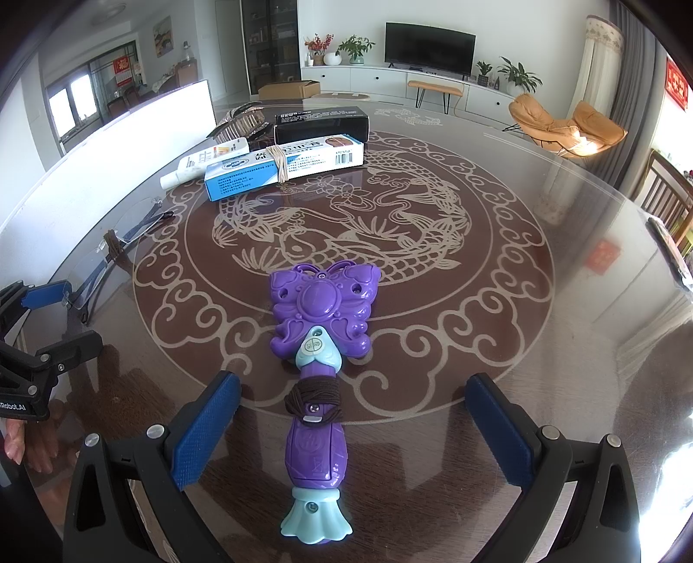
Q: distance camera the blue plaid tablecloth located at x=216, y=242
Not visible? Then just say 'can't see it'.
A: can't see it
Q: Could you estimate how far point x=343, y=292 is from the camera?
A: It's 12.1cm away.
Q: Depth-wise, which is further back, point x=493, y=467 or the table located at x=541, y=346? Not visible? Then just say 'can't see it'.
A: I think the table located at x=541, y=346.
